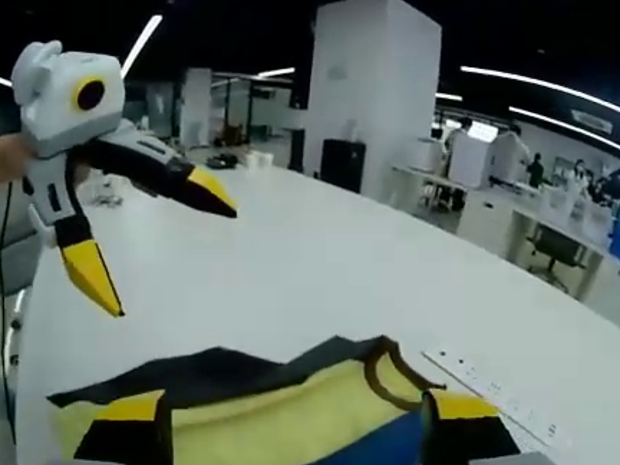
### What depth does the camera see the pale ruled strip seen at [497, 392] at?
33.8 cm

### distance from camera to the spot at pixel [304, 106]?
350.2 cm

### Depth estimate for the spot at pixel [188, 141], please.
596.0 cm

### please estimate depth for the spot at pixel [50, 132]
13.9 cm

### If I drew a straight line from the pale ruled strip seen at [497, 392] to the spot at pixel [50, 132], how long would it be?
57.6 cm

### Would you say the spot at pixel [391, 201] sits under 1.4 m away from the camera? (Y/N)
N

